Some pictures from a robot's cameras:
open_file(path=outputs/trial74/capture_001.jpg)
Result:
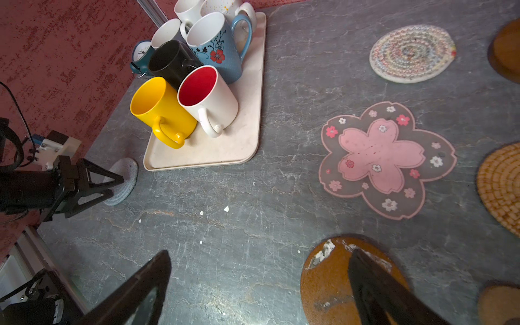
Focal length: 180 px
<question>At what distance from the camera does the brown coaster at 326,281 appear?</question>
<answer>It's 20.7 cm away.</answer>
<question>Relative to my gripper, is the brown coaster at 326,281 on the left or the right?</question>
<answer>I'm going with right.</answer>
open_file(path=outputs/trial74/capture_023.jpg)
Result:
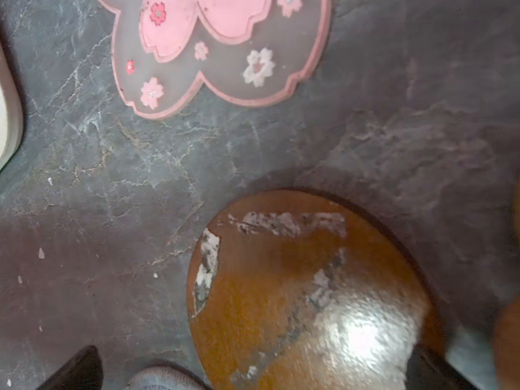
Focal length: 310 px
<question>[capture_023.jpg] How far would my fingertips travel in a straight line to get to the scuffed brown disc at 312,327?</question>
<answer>3.7 cm away.</answer>
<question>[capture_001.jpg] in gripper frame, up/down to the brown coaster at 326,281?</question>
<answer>You need 12.3 cm down.</answer>
